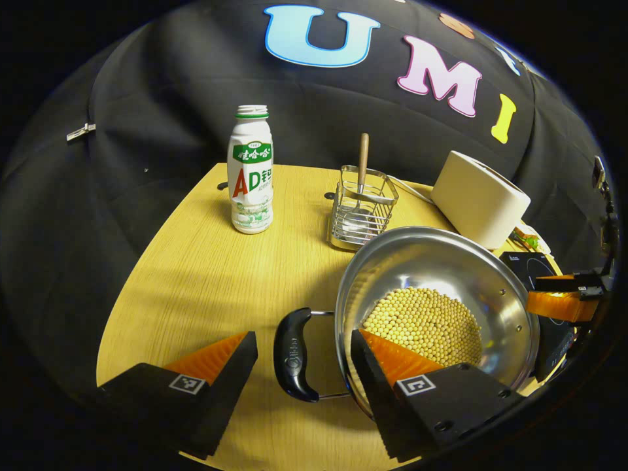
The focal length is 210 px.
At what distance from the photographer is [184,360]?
81 mm

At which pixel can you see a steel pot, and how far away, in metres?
[436, 261], 0.243 metres

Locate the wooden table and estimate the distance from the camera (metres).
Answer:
[194,274], 0.217 metres

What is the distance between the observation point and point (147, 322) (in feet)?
0.490

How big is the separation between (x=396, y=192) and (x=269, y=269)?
197 millimetres

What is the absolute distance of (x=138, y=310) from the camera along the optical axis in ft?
0.510

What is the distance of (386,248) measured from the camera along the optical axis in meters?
0.217

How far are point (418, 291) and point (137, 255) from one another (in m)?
0.737

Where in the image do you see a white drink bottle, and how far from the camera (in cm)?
(250, 173), 23.0 cm

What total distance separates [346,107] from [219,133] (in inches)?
14.34

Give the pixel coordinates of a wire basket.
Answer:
(361, 209)

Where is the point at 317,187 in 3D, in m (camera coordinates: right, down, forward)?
(0.008, -0.118, 0.450)

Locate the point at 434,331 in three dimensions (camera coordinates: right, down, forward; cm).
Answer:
(13.9, 12.4, 19.0)

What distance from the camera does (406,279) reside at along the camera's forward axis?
0.800 ft

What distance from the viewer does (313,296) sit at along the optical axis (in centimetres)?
22.6

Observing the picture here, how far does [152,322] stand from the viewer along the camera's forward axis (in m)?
0.152

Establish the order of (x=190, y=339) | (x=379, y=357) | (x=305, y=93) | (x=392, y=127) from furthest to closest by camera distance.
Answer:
(x=392, y=127) → (x=305, y=93) → (x=190, y=339) → (x=379, y=357)

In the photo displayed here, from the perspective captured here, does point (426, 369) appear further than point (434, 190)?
No

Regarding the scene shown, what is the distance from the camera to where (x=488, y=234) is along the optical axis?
31.3 centimetres

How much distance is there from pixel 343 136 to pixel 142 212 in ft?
2.214

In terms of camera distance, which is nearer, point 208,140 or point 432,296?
point 432,296
